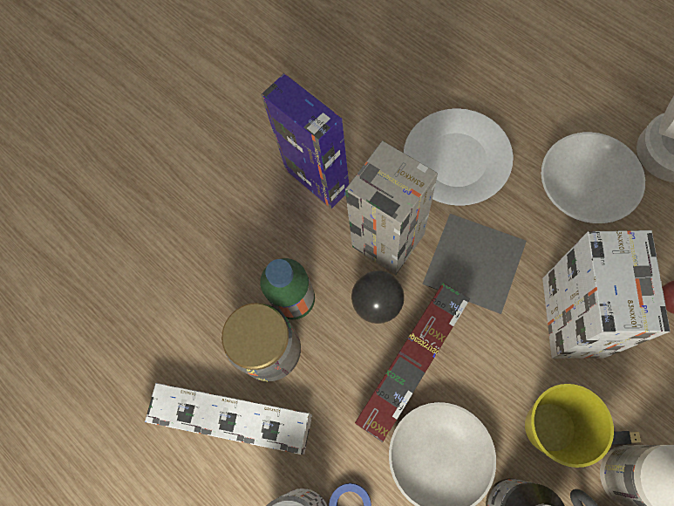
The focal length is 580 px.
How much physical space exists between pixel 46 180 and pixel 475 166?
0.62 meters

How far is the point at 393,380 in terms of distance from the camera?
0.69m

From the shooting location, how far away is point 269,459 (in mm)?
713

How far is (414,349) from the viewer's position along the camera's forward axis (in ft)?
2.30

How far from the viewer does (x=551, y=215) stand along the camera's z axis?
2.588 feet

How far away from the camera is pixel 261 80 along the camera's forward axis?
888 mm

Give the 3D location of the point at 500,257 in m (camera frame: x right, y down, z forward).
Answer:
(0.217, 0.006, 0.771)

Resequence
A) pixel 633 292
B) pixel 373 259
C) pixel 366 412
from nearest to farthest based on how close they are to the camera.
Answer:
pixel 633 292, pixel 366 412, pixel 373 259

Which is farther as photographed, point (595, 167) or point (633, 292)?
point (595, 167)

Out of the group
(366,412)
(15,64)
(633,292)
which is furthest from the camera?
(15,64)

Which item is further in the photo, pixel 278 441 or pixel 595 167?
pixel 595 167

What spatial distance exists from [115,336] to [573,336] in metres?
0.57

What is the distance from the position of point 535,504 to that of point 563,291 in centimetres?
24.0

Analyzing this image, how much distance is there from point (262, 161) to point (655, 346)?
0.57 meters

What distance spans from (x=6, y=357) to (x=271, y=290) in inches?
15.40

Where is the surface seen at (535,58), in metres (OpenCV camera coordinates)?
(0.297, -0.290, 0.868)

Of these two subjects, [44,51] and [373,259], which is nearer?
[373,259]

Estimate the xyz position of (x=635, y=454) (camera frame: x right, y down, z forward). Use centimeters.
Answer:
(31.3, 21.2, 61.2)

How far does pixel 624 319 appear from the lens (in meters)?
0.57

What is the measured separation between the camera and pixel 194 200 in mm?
831

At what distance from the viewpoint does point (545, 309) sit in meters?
0.75

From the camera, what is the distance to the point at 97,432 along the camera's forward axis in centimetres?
73.7

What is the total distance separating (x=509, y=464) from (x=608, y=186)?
0.39 m
